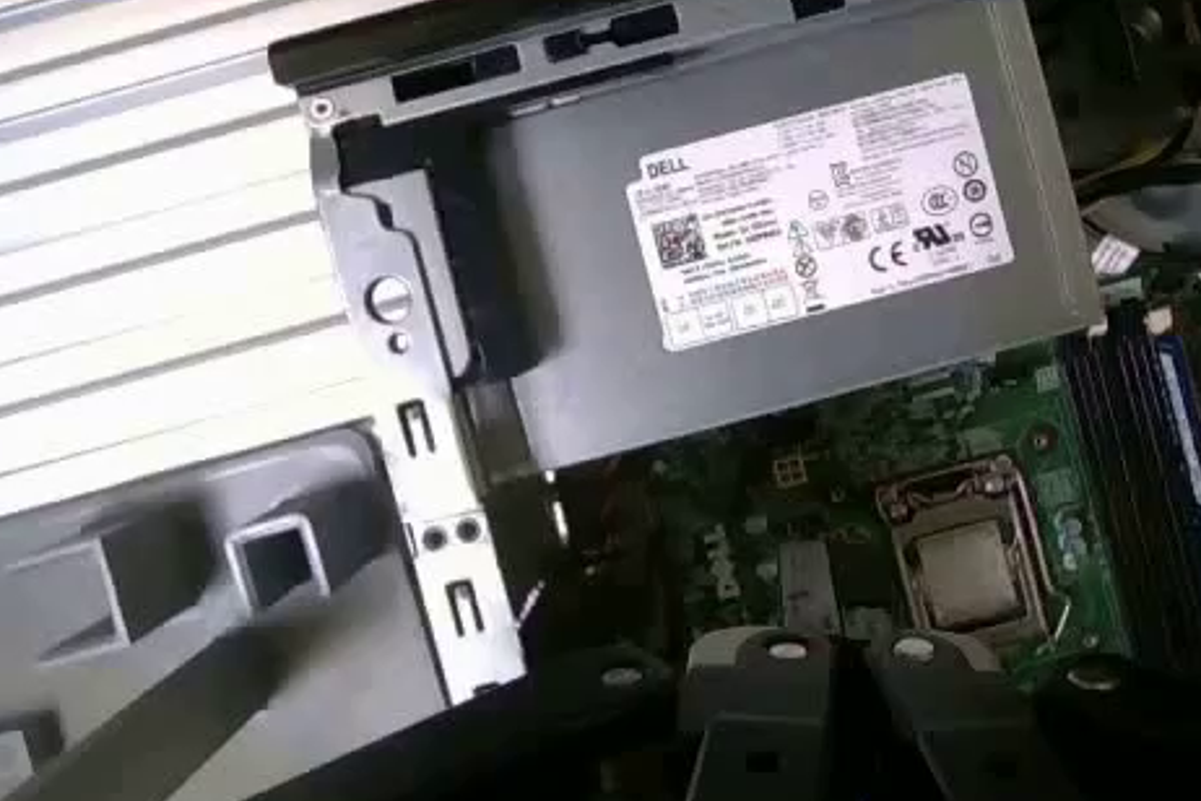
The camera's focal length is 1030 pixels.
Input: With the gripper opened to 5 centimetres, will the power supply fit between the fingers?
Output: no
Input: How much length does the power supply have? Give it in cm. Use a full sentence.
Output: From one end to the other, the power supply is roughly 12.1 centimetres.
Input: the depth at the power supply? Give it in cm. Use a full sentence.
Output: The z-distance from the camera to the power supply is 22.3 centimetres.
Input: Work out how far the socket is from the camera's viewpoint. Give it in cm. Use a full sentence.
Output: From the lens, the socket is about 36.3 centimetres away.
